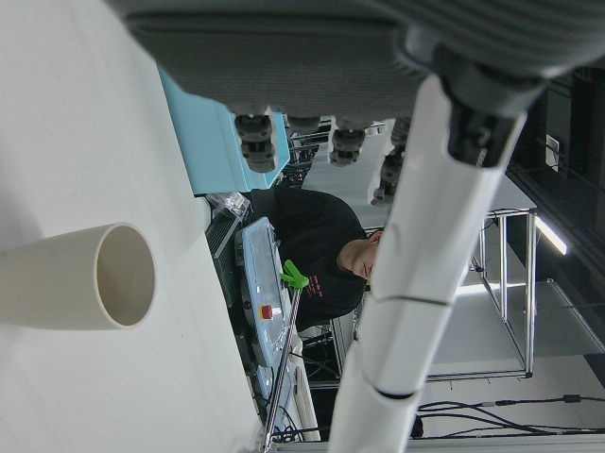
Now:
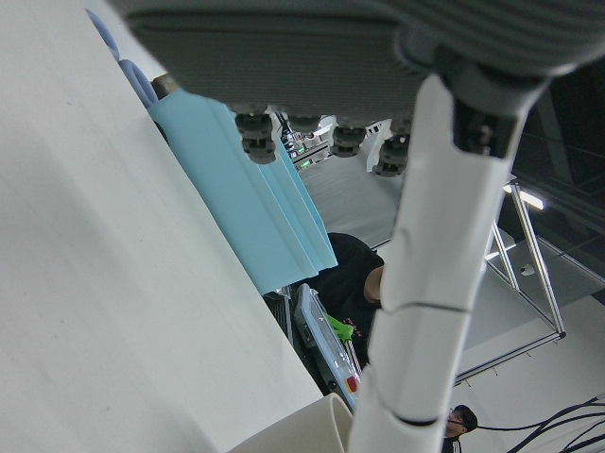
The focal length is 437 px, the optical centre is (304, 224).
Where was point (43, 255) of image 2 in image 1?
out of view
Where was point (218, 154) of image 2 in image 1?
hidden
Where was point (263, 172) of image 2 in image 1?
hidden
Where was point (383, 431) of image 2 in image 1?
moved
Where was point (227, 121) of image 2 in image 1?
hidden
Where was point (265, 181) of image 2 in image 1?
hidden
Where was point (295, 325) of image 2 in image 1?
[233, 242]
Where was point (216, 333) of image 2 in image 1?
[106, 183]
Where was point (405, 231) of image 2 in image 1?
moved
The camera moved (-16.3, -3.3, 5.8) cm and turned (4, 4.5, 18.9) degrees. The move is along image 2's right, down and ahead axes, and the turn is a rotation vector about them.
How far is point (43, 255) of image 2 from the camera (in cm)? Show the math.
In image 1: out of view, so can't triangulate
Depth by eye ≈ 22.7 cm
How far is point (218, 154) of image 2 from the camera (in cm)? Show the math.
In image 1: hidden, so can't triangulate
Depth by eye ≈ 54.1 cm
